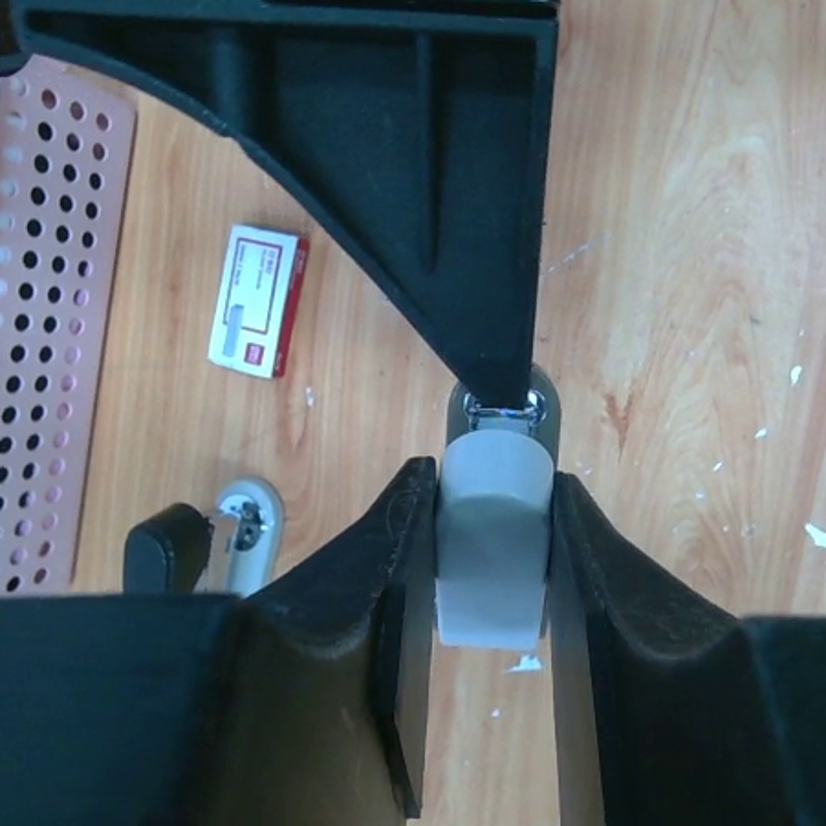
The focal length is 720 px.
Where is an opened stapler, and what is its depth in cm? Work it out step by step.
Pixel: (493, 581)
Edges: (439, 502), (551, 511)
Size in pixels = √((551 - 439)² + (511 - 502)²) = 112 px
Physical size ≈ 1.9 cm
Depth = focal length · physical size / size in pixels = 720 · 1.9 / 112 = 12.2 cm
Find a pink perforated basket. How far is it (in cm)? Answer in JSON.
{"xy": [30, 315], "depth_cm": 33.7}
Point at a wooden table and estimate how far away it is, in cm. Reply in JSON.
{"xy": [817, 222], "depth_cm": 27.2}
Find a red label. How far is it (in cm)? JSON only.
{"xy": [259, 299], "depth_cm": 34.0}
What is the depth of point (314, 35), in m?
0.134
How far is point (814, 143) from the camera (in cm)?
27.2
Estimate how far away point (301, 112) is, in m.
0.143
